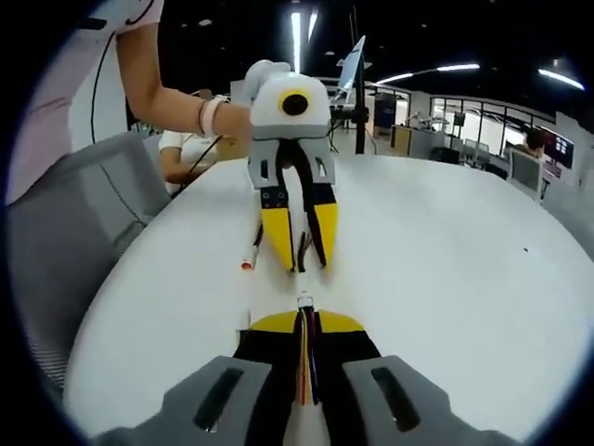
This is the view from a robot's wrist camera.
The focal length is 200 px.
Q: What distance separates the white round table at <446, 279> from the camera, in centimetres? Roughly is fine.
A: 15 centimetres.
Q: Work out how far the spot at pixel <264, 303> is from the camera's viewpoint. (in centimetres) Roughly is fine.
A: 14 centimetres.
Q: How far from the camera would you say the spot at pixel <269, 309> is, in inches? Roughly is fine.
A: 5 inches.
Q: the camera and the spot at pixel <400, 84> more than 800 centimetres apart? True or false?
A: False.
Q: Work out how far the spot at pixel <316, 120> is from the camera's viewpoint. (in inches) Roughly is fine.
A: 7 inches.
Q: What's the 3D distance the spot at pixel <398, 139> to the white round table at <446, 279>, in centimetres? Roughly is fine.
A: 529 centimetres.
